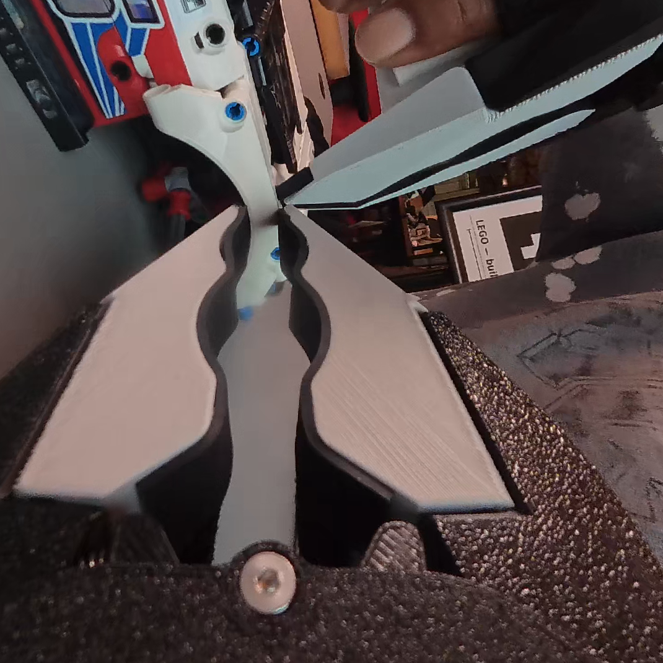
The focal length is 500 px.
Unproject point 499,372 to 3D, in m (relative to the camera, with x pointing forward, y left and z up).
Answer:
(0.089, -0.027, -0.005)

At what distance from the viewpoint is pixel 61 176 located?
11.6 cm

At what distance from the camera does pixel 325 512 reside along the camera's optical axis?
0.265ft

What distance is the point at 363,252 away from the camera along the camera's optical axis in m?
2.959

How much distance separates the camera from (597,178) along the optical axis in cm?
33.0

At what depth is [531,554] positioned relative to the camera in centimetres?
6.6

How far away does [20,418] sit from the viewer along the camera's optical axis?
0.070 meters

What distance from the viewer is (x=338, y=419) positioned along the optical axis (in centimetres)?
7.7

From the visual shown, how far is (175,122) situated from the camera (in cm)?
12.1

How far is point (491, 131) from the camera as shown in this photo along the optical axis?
0.431 feet

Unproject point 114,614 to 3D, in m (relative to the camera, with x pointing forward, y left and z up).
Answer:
(0.051, 0.022, -0.027)
